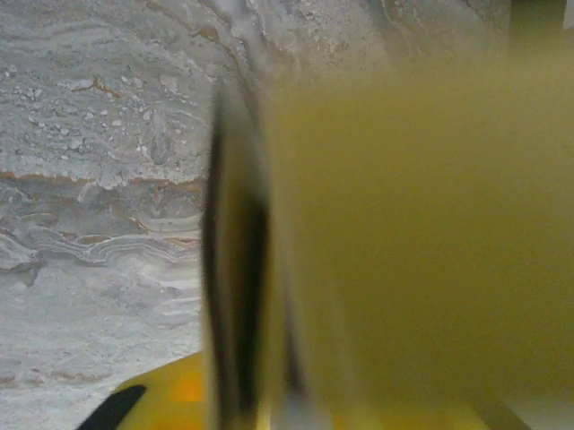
Looking through the camera, the spot at pixel (x=19, y=82) is about 6.3 inches away.
The camera's distance to the spot at pixel (x=73, y=70) comes out to 6.6 inches.
The camera depth at the spot at pixel (x=143, y=79) is 7.2 inches.
The spot at pixel (x=204, y=295) sits 10.0 inches from the camera.
A straight line from the spot at pixel (x=73, y=70) to the spot at pixel (x=204, y=295) would be 6.3 inches long.
The range from the camera to the spot at pixel (x=206, y=69) is 7.6 inches.
The spot at pixel (x=175, y=90) is at a depth of 7.5 inches.
Measured from the camera, the spot at pixel (x=394, y=37) is 9.3 inches away.
